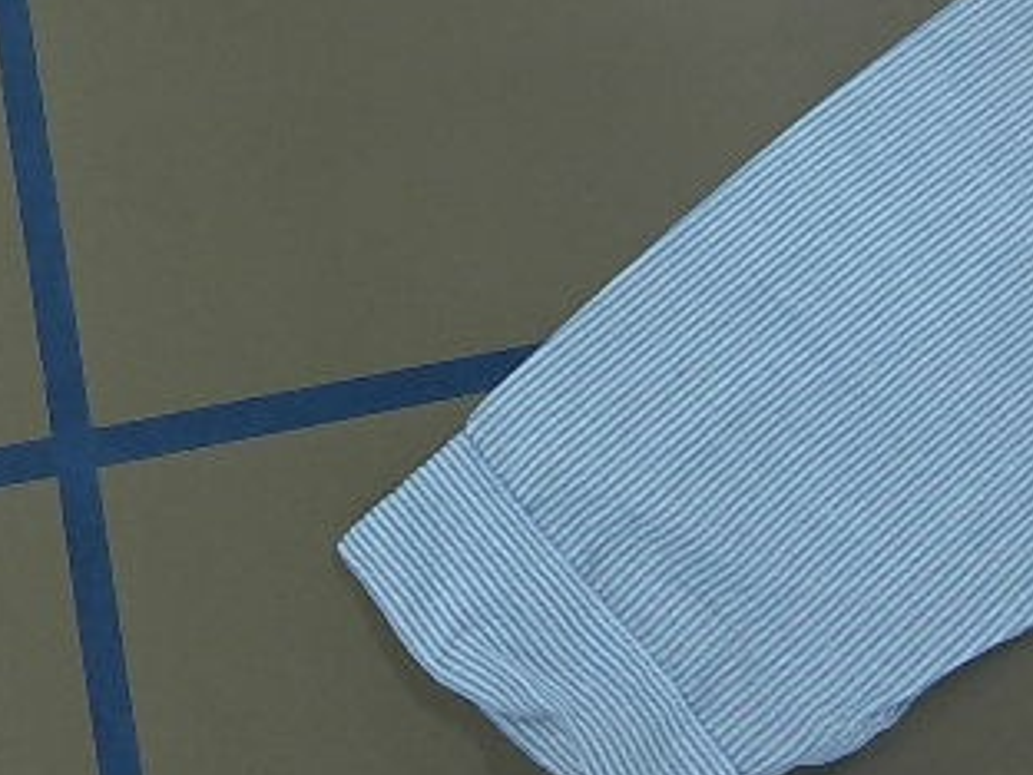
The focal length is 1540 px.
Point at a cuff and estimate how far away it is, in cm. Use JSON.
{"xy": [488, 601], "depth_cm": 37.9}
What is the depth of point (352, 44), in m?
0.41
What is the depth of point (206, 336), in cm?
39.4
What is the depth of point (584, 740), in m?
0.36
